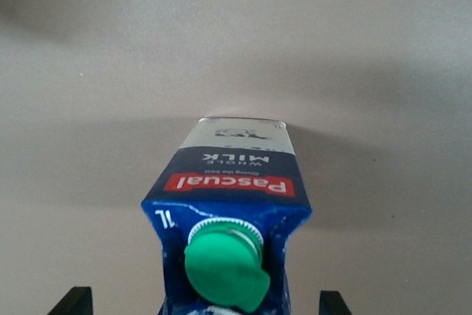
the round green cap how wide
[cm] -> 2.9
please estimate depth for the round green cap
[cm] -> 14.6
